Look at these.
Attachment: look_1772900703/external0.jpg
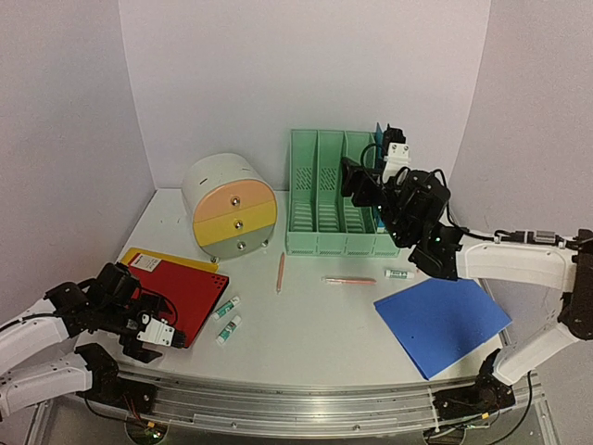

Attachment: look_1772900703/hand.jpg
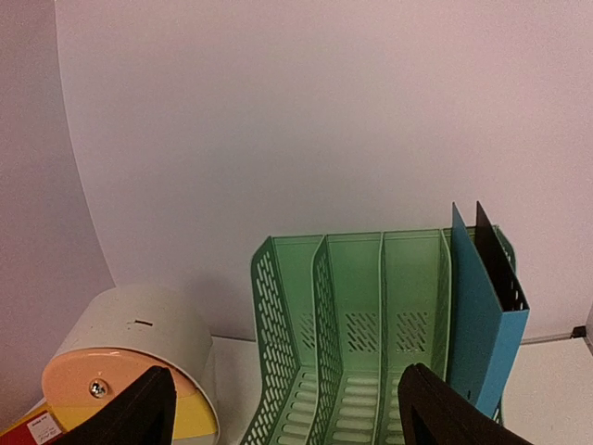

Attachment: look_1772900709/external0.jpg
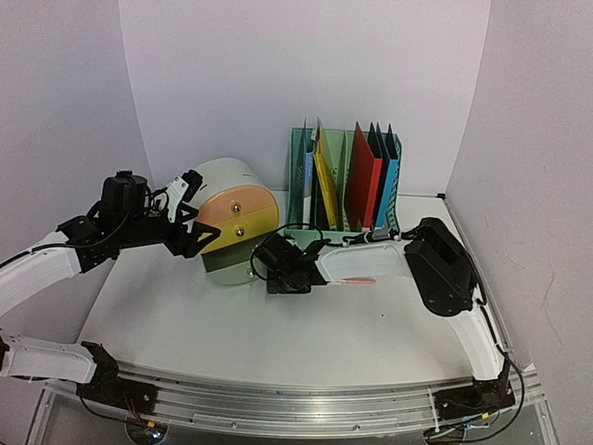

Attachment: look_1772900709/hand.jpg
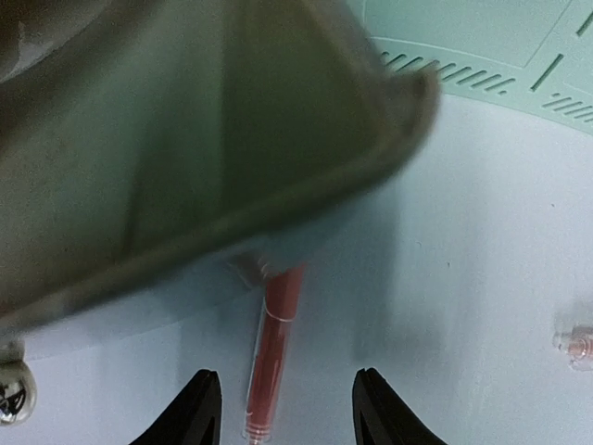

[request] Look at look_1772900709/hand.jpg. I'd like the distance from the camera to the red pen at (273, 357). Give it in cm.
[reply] 10.5
